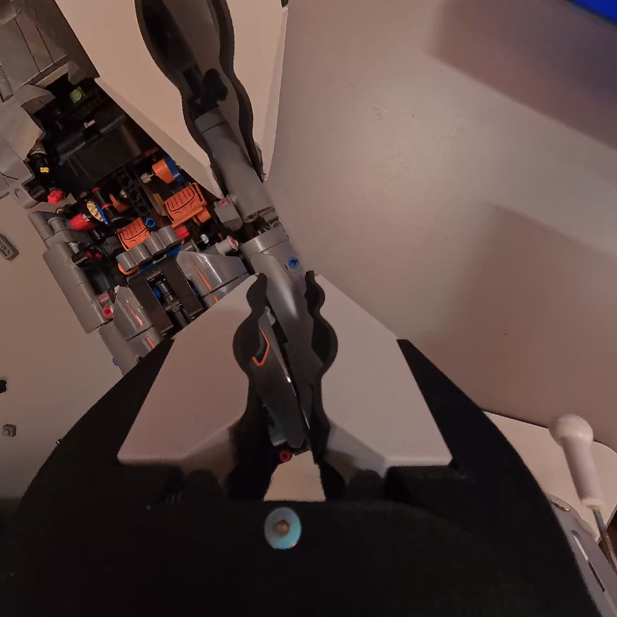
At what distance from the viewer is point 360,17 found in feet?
0.603

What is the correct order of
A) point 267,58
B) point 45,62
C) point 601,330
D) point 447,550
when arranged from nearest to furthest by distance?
1. point 447,550
2. point 267,58
3. point 45,62
4. point 601,330

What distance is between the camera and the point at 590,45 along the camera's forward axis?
0.616ft

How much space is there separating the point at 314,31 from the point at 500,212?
0.153 m

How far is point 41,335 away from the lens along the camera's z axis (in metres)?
0.216

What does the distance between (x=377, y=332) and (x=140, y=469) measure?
2.76 inches

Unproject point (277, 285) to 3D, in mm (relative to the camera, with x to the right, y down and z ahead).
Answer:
(-15, -10, 150)

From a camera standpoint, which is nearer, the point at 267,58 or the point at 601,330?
the point at 267,58

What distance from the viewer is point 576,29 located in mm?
186

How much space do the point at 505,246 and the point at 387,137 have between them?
0.099m

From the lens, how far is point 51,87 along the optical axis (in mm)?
152

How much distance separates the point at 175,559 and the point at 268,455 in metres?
0.118

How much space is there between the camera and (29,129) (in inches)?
5.71

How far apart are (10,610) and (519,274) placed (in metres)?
0.249

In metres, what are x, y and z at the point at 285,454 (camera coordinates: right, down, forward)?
(-0.013, 0.074, 0.161)

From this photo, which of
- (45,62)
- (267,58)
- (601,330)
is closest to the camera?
(267,58)

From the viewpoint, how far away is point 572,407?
8.89 inches

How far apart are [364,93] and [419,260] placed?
4.13 inches

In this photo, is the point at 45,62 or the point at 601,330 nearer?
the point at 45,62

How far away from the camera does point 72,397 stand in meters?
0.225

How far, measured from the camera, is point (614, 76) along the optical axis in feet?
0.625

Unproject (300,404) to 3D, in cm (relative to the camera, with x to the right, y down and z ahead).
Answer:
(-0.5, 4.7, 15.6)

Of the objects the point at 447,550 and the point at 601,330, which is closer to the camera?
the point at 447,550
